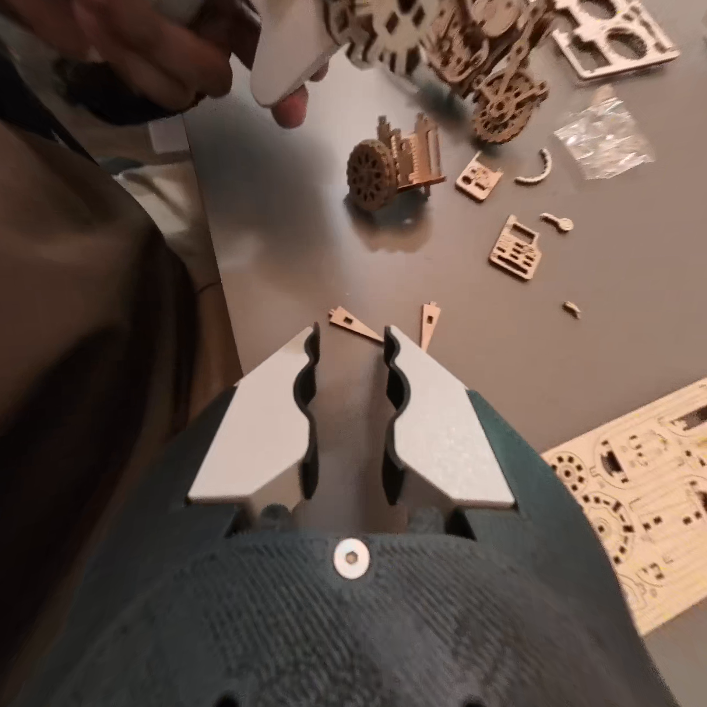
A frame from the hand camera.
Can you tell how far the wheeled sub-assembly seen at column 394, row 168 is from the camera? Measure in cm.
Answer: approx. 15.6 cm
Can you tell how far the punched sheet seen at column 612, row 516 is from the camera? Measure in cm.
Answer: approx. 15.2 cm
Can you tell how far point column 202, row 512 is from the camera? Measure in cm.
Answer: approx. 6.0 cm
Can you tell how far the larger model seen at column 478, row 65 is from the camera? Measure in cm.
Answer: approx. 17.8 cm
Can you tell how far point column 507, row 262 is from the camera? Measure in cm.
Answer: approx. 18.3 cm
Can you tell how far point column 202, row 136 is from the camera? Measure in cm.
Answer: approx. 18.4 cm
